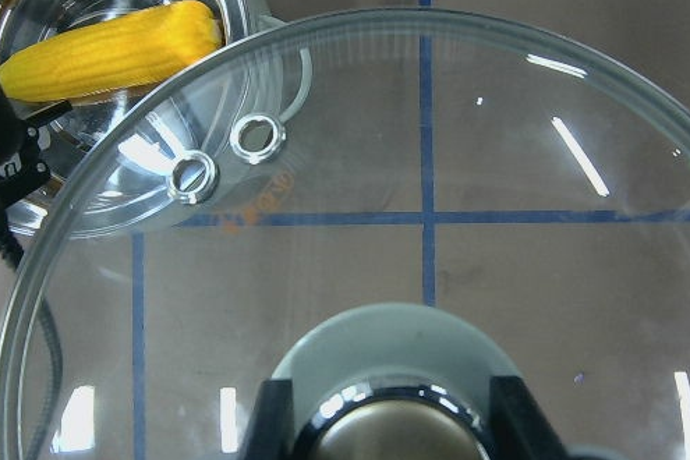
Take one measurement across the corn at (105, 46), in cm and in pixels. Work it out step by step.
Real span ≈ 4.5 cm
Edge pixels: (99, 23), (118, 88)
Span in pixels = √((118 − 99)² + (88 − 23)²) = 68 px
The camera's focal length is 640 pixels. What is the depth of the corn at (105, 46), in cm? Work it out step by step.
Distance = focal length × real span ÷ span in pixels = 640 × 4.5 ÷ 68 = 42.4 cm
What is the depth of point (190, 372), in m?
0.424
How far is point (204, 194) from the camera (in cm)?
22.3
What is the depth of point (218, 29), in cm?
44.6
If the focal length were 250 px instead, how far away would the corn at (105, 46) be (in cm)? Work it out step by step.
Distance = focal length × real span ÷ span in pixels = 250 × 4.5 ÷ 68 = 16.5 cm
